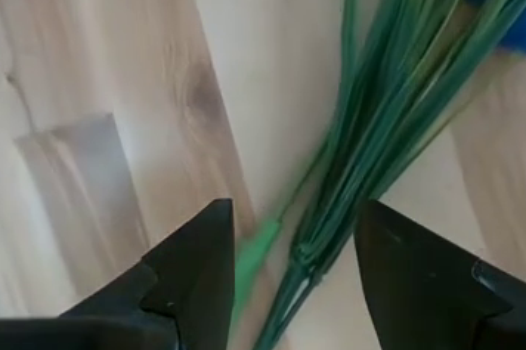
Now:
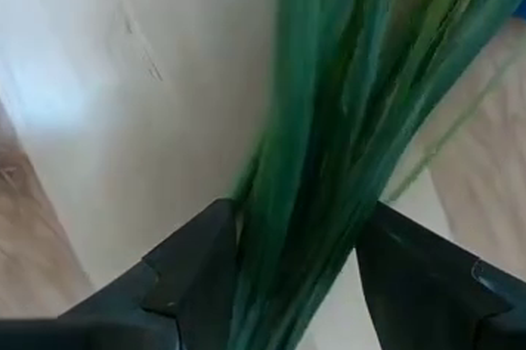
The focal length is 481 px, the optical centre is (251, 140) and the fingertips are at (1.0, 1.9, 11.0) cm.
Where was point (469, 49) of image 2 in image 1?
[463, 69]
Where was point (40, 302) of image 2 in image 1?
[212, 178]
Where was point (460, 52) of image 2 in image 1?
[457, 70]
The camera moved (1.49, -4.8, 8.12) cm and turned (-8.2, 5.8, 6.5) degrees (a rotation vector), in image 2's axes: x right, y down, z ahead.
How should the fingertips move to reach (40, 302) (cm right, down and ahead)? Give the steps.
Same point in image 1: (212, 178)
Lens distortion: small
Corrected for the turn = (212, 178) rotated by (8.2, -5.8, -6.5) degrees = (163, 116)
Shift in y = 116 − 302 = -186 px
Pixels from centre = 116 − 140 = -24 px
Depth = (focal length × move down − pixels from centre × move ahead) ÷ shift = (481 × (-4.8) − (-24) × 8.12) ÷ (-186) = (-2308.8 − (-194.88)) ÷ (-186) = -2113.92 ÷ (-186) = 11.4 cm
Right of the camera = (x − centre x) × depth ÷ focal length = (40 − 251) × 11.4 ÷ 481 = -5.0 cm
Down from the camera = (y − centre y) × depth ÷ focal length = (302 − 140) × 11.4 ÷ 481 = 3.8 cm
Offset = (right, down, depth) − fingertips = (-5.0, 3.8, 11.4) − (1.0, 1.9, 11.0) = (-6.0, 1.9, 0.4) cm
Would closing now pinch that exact spot? no
